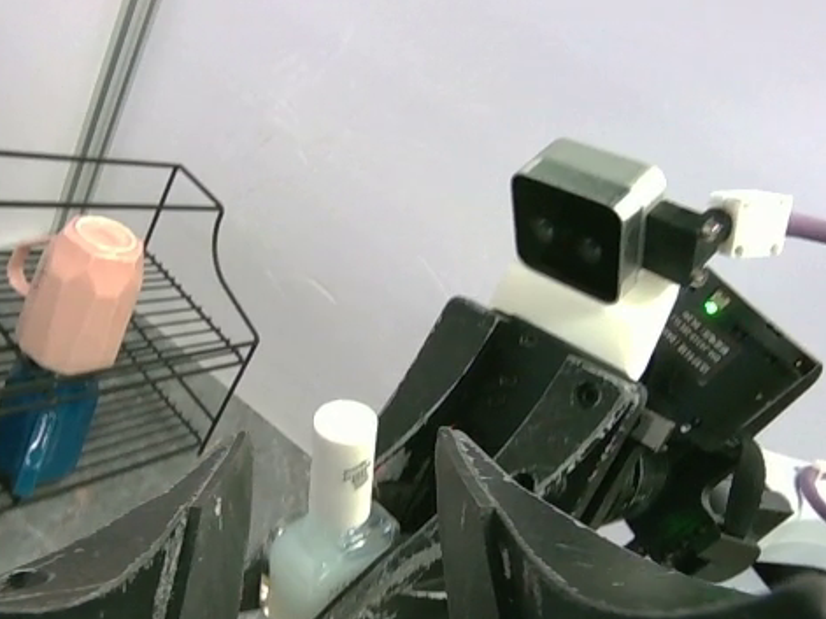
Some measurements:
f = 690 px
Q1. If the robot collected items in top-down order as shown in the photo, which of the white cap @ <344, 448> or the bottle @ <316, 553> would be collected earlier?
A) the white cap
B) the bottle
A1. A

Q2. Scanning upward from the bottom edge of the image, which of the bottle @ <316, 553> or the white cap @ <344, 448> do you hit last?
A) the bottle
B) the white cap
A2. B

